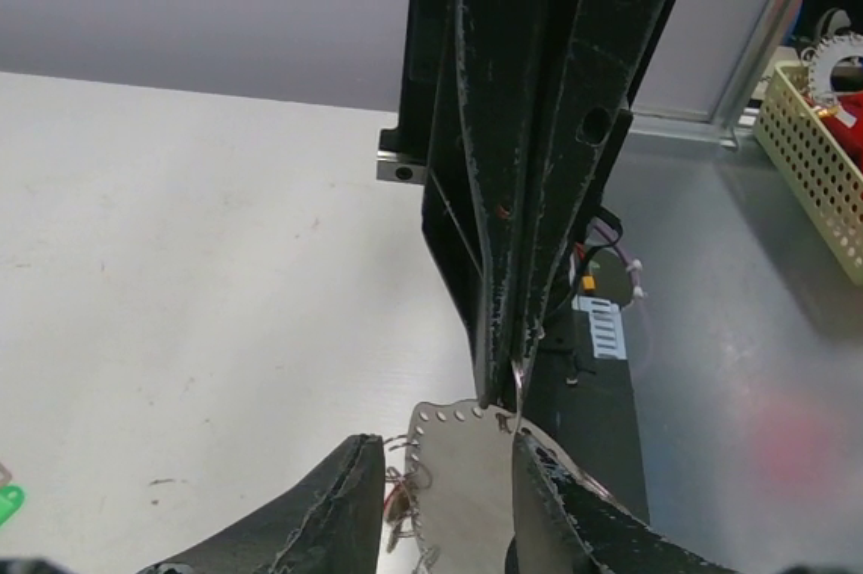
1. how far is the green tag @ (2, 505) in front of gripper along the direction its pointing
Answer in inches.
5.1
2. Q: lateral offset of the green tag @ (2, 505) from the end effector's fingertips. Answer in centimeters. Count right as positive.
-30.8
